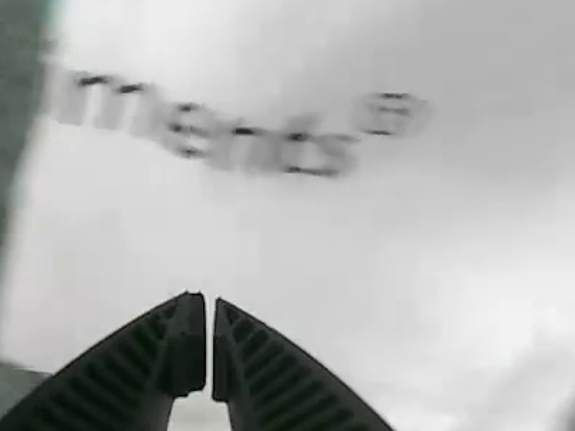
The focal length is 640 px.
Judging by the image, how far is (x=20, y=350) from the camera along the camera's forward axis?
0.680 feet

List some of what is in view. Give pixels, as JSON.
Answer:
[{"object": "white shirt", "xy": [351, 151]}]

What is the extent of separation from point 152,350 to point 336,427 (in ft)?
0.119

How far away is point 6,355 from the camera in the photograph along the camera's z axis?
0.684 ft

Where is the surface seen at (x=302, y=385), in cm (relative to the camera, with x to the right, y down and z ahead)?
(0.2, 2.8, 10.6)

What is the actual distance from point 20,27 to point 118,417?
4.82 inches

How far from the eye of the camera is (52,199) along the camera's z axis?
189 millimetres

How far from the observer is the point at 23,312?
0.202 m

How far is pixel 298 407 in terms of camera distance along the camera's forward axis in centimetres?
10.1

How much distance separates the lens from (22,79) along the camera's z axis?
0.178 metres

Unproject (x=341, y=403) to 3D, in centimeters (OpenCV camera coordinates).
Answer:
(0.8, 2.9, 10.2)

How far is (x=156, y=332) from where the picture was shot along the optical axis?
11.9cm

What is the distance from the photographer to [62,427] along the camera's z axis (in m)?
0.091
